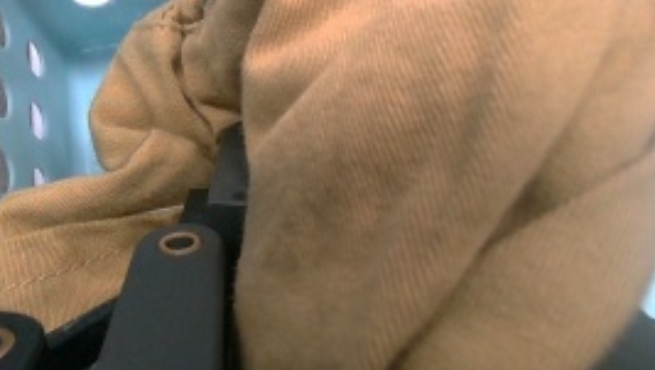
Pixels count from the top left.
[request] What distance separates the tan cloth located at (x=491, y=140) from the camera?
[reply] 5.9 centimeters.
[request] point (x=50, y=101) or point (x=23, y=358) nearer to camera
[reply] Point (x=23, y=358).
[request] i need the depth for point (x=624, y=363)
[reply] 6.3 centimeters.
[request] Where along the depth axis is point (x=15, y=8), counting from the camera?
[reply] 10.8 centimeters.
